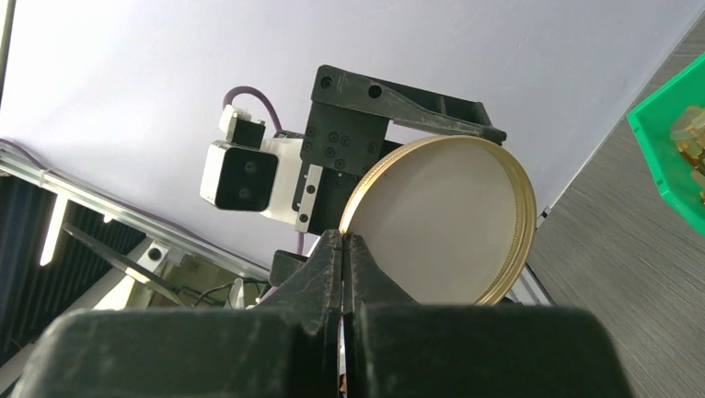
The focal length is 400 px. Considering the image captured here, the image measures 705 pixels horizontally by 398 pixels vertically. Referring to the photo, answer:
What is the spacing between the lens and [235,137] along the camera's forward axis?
0.845 feet

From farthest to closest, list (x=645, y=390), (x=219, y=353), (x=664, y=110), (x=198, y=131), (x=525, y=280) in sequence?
(x=198, y=131) → (x=525, y=280) → (x=664, y=110) → (x=645, y=390) → (x=219, y=353)

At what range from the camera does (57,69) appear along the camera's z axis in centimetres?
67.0

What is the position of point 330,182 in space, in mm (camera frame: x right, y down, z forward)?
(-14, -11, 266)

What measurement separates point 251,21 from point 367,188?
1.928ft

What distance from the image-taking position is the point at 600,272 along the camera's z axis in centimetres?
50.6

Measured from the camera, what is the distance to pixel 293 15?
626mm

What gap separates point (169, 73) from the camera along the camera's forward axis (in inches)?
26.15

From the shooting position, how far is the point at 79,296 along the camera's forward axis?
3.773 meters

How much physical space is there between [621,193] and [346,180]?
452 mm

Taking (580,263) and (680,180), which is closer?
(680,180)

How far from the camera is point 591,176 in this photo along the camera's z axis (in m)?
0.603

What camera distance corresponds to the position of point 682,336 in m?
0.379

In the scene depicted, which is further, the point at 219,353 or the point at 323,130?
the point at 323,130

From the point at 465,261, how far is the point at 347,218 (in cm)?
5.5

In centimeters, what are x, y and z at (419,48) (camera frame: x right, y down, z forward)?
(10.8, -24.4, 64.1)

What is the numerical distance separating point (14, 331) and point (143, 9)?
357.2 centimetres

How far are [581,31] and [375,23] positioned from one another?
0.325m

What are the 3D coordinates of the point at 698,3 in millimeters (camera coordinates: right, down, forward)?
(519, -294, 590)

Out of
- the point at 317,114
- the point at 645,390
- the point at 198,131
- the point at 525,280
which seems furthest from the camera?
the point at 198,131

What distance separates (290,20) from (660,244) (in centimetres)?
58.9

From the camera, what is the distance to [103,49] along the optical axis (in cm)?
65.4

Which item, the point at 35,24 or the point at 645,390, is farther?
the point at 35,24
